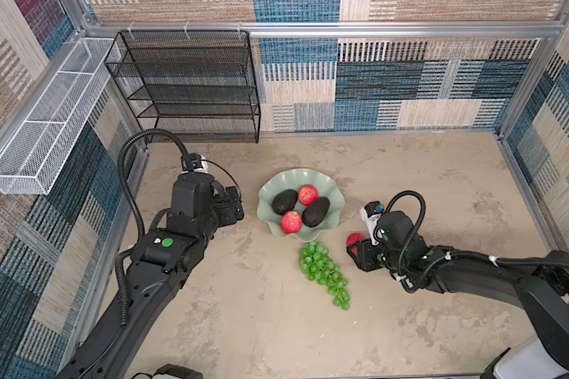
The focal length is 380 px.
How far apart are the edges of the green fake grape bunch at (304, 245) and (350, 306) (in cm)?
17.6
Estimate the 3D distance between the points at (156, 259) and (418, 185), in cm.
80.8
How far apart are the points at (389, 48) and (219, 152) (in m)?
0.596
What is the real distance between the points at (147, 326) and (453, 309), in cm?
68.0
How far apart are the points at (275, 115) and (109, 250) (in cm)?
61.7
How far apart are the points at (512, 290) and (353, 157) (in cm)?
73.4
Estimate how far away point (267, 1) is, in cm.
92.7
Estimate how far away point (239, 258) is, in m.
0.957
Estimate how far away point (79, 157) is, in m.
0.943
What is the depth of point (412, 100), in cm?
119.1
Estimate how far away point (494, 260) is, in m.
0.554
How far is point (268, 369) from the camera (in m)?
0.796
